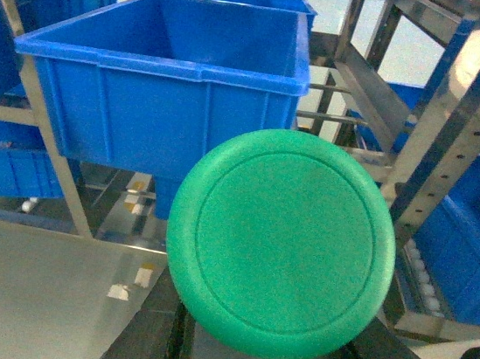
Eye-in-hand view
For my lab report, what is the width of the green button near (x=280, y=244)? 4.1 cm
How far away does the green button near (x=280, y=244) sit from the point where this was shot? 6.5 cm
